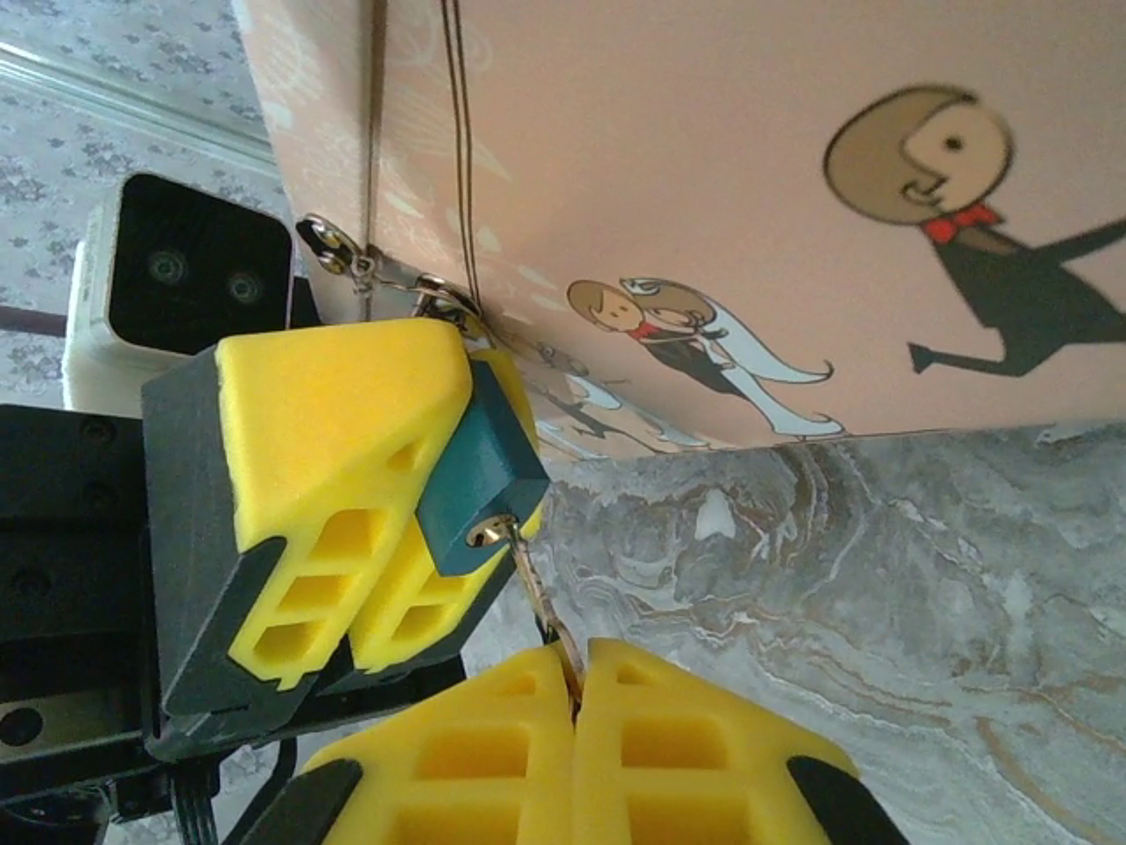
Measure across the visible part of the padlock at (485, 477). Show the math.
Physical size ≈ 1.7 cm
Endpoints: (438, 460), (540, 497)
Size in pixels = √((540 − 438)² + (497 − 460)²) = 109 px
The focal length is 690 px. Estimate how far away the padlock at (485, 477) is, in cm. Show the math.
Depth = focal length × physical size / size in pixels = 690 × 1.7 / 109 = 10.8 cm
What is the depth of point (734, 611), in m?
0.22
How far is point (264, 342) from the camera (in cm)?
10.5
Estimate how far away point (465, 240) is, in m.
0.09
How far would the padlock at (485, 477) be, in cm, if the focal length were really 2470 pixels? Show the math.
Depth = focal length × physical size / size in pixels = 2470 × 1.7 / 109 = 38.5 cm
